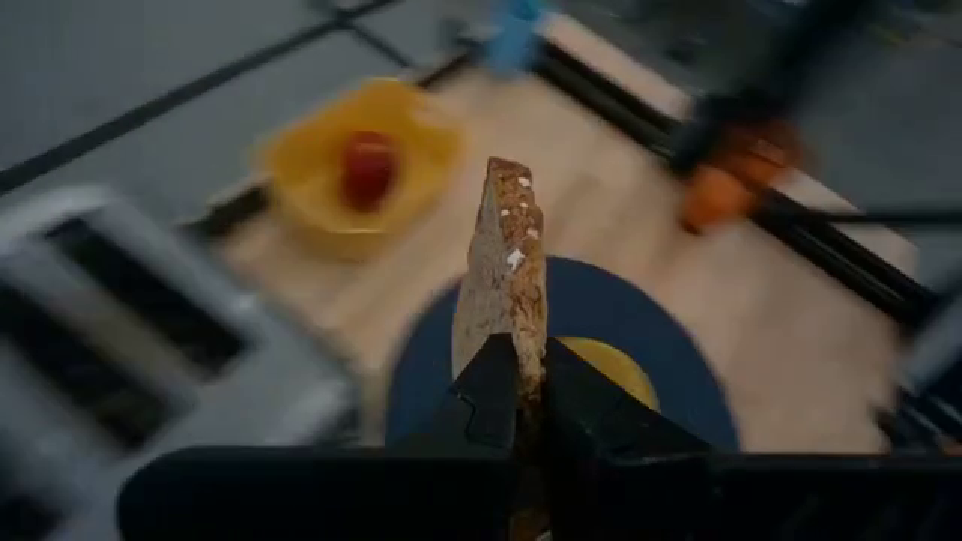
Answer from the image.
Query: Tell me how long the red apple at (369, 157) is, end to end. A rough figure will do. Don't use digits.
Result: eight centimetres
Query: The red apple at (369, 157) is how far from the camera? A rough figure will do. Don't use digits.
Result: forty-nine centimetres
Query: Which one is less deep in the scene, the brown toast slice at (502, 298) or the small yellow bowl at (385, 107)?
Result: the brown toast slice
